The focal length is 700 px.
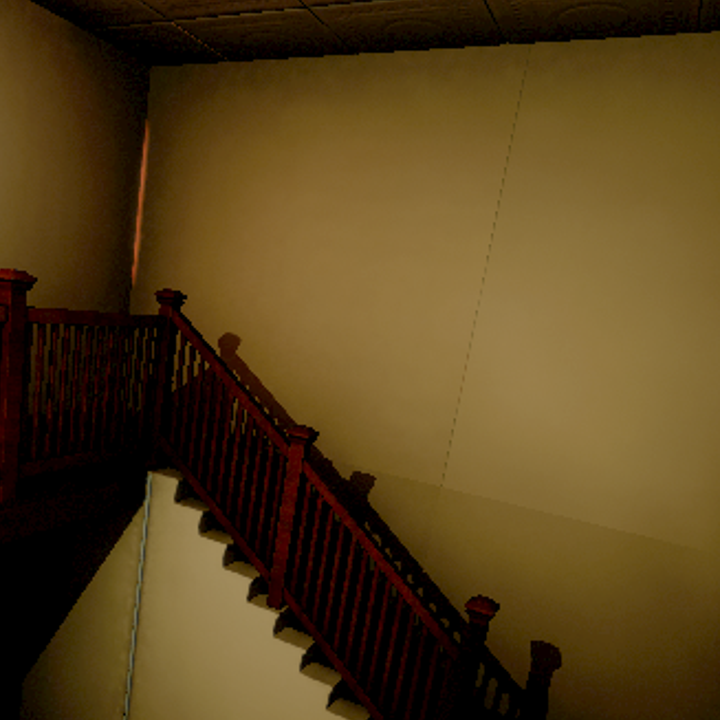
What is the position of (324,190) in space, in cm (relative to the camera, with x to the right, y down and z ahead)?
(-30, -118, 534)

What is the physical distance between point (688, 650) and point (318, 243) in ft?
11.7

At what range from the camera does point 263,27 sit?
4886 mm

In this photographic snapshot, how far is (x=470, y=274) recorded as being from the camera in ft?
16.3

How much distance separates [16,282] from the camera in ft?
9.86

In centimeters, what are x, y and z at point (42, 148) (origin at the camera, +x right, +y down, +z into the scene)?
(-225, -147, 490)

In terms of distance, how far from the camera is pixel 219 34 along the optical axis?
5.05m

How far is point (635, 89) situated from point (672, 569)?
2807mm

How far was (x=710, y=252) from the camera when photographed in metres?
4.52

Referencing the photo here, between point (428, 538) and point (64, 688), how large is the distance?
2.79 m

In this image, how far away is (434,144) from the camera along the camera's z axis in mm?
5063

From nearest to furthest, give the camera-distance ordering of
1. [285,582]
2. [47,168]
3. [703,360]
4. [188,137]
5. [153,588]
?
[285,582] → [153,588] → [703,360] → [47,168] → [188,137]

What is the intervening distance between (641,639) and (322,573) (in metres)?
2.17

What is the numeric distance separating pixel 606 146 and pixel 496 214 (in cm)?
68

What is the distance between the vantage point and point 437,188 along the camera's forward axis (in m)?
5.06

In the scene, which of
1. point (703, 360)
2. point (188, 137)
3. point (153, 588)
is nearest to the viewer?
point (153, 588)

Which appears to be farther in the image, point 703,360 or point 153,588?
point 703,360

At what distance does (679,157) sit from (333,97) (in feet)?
7.26

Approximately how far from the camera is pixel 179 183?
19.0 ft

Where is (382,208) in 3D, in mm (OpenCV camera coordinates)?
(98, -1006, 5189)

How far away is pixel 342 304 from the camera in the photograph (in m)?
5.29

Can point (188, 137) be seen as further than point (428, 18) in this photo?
Yes
